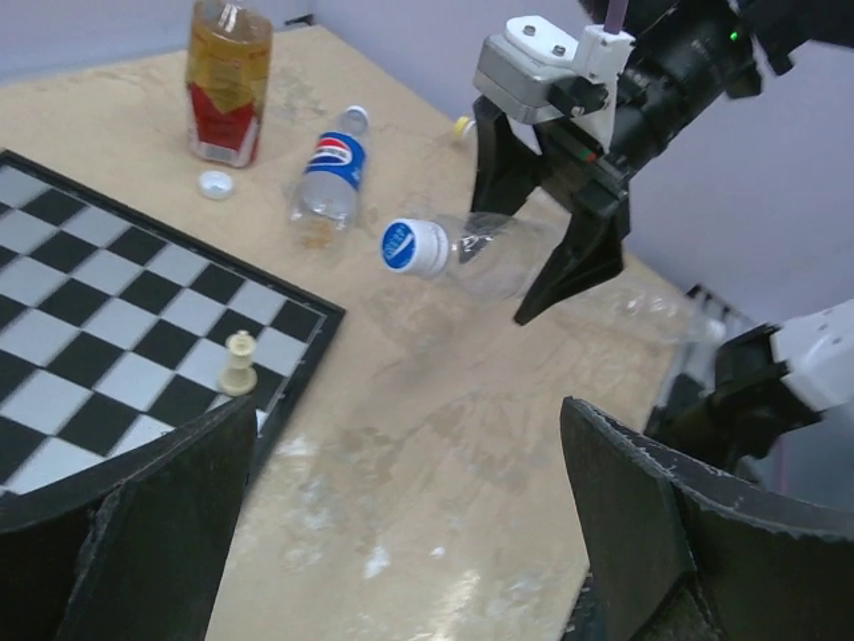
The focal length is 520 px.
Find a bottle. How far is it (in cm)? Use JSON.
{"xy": [324, 200], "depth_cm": 48.9}
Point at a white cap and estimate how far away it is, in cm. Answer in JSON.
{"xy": [215, 183], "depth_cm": 51.3}
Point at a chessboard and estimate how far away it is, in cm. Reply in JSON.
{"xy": [123, 307], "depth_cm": 38.4}
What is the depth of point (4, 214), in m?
0.394
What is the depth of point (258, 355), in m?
0.403
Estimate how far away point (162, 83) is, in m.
0.586
